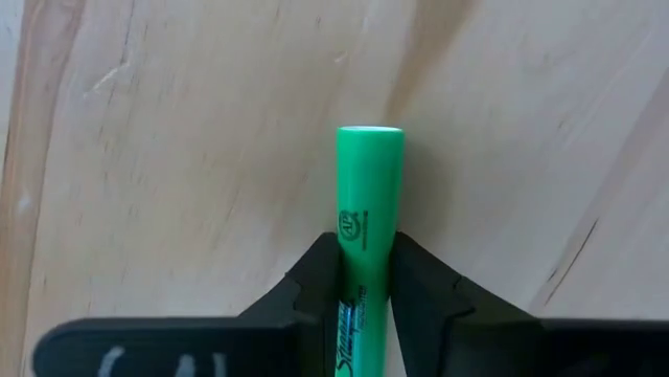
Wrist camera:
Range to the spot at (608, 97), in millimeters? ~87 mm
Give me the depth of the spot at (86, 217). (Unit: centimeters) ~9.9 cm
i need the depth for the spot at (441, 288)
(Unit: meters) ~0.069 m
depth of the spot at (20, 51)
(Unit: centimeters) ~8.6 cm
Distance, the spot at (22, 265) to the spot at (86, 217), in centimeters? ~2.8 cm
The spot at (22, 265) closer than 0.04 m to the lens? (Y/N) N
